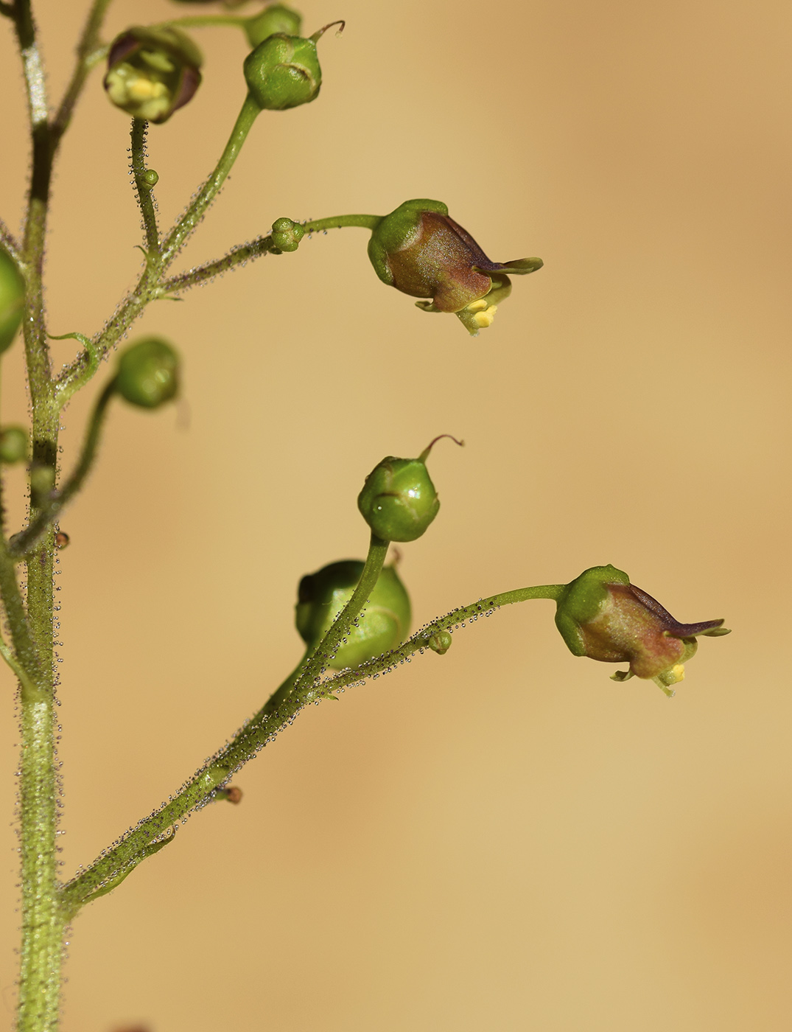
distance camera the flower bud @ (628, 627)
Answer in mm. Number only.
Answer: 88
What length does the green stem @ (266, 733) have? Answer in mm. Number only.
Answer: 28
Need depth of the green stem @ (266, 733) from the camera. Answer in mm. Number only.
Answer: 83
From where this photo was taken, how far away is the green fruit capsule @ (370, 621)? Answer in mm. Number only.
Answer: 95
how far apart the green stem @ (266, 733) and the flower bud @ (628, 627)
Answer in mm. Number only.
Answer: 19
